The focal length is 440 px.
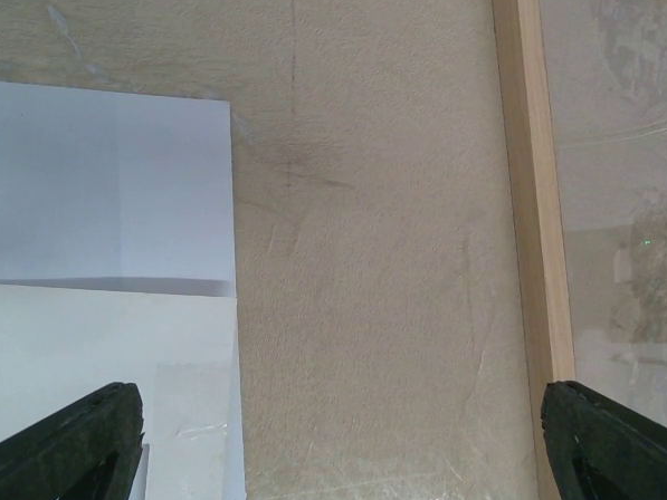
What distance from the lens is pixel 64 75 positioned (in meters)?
0.141

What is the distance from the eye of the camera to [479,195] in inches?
8.15

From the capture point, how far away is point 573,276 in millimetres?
231

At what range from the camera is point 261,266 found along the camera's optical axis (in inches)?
6.48

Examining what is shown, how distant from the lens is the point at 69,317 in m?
0.137

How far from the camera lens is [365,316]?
0.181m

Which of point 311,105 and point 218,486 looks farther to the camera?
point 311,105

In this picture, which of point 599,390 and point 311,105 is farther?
point 599,390

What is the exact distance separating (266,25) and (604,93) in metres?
0.197

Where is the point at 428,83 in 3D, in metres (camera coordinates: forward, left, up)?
(0.197, -0.043, 0.076)

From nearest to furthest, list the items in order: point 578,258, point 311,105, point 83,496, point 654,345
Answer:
point 83,496
point 311,105
point 578,258
point 654,345

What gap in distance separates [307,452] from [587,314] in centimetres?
16.7

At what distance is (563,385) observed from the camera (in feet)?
0.285

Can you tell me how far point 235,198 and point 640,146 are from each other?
0.243m

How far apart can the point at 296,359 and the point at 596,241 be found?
0.592ft

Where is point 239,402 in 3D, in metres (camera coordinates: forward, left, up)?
(0.159, 0.034, -0.056)

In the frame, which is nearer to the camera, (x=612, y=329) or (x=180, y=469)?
(x=180, y=469)

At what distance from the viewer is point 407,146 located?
0.629 feet

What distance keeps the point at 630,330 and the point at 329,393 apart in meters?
0.189

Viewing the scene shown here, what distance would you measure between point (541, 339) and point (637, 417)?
5.93 inches

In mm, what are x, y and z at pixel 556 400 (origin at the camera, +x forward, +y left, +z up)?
(88, -46, -31)

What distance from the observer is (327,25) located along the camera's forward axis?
17.9cm

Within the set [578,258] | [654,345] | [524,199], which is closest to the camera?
[524,199]
